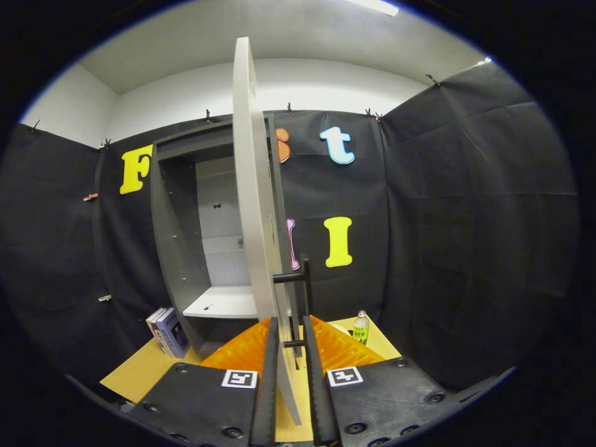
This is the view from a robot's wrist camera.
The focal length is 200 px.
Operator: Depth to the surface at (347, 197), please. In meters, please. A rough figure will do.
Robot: approximately 1.05 meters
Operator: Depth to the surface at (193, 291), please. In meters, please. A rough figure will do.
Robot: approximately 0.58 meters
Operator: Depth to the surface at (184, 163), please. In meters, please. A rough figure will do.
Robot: approximately 0.63 meters
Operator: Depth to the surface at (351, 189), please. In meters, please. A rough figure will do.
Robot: approximately 1.05 meters
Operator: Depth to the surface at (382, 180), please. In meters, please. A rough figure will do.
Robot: approximately 1.10 meters
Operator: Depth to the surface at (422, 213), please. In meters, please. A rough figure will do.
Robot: approximately 0.88 meters
